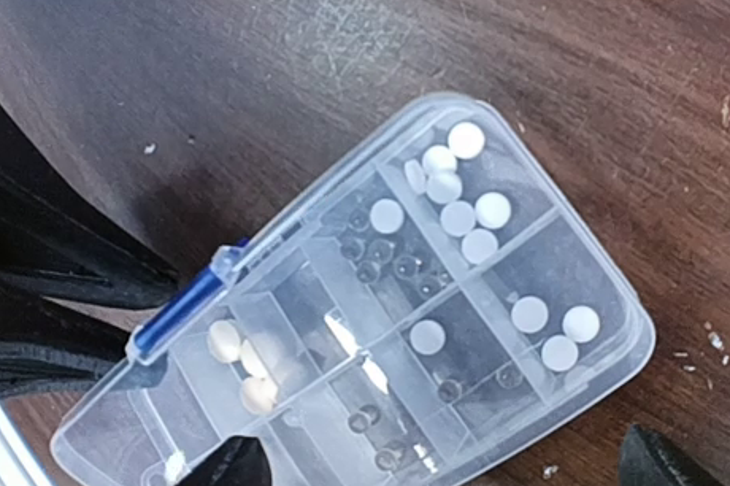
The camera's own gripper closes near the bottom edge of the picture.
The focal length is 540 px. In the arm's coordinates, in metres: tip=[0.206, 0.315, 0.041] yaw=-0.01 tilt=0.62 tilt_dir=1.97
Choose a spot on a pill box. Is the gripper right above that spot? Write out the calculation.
Pill box: at (389, 381)
Going straight down, the gripper lands at: (458, 448)
Error right in the picture ~ -0.015 m
Error up in the picture ~ 0.014 m
Picture right, in the arm's axes = (cos(yaw), sin(yaw)) = (cos(-0.01), sin(-0.01)) = (1.000, -0.010)
Picture up, in the arm's axes = (-sin(yaw), cos(yaw)) = (0.010, 1.000)
Move = error right * picture right + error up * picture up = -0.015 * (1.000, -0.010) + 0.014 * (0.010, 1.000) = (-0.015, 0.014) m
New position = tip + move = (0.206, 0.315) + (-0.015, 0.014) = (0.191, 0.329) m
Length of the move = sqrt((-0.015)**2 + 0.014**2) = 0.021 m
Lined up (within 0.02 m)? 0.021 >= 0.02, so no
